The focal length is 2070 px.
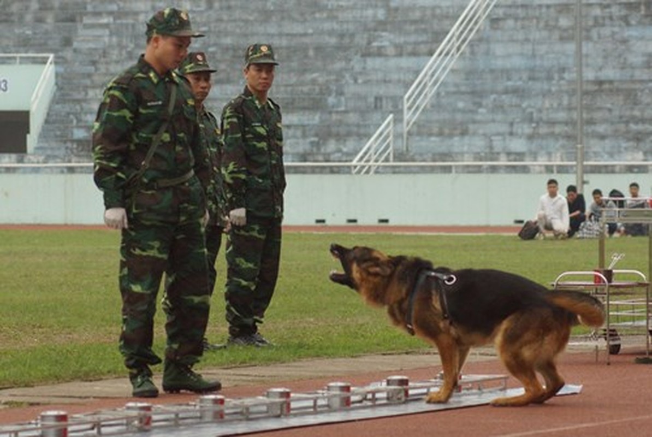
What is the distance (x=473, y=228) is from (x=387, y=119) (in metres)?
5.08

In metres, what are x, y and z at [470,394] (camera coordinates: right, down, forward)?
(0.89, 1.08, 12.81)

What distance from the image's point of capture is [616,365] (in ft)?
50.3

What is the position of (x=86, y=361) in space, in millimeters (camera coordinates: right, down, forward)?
(-1736, 1035, 15031)

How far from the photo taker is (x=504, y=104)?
50.7m

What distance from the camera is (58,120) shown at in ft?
178

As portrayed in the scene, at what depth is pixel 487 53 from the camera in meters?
51.8

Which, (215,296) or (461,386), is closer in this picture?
(461,386)

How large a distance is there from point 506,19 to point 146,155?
4029 centimetres

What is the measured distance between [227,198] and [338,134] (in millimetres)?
35679

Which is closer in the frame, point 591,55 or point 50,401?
point 50,401

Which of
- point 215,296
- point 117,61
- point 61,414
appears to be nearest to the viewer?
point 61,414

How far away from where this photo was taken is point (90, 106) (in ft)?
178

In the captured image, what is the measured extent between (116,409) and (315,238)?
2897 centimetres

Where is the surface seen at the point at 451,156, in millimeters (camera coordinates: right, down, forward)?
(3029, -1492, 49906)

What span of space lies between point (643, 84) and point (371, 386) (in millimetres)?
39056

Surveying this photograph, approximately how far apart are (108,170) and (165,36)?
893 mm

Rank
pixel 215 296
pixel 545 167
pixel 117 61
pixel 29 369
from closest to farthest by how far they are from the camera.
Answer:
pixel 29 369, pixel 215 296, pixel 545 167, pixel 117 61

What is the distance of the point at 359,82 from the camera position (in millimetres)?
52781

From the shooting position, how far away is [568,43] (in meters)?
51.6

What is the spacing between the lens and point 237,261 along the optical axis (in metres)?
16.2

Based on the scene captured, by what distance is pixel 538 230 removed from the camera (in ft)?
132
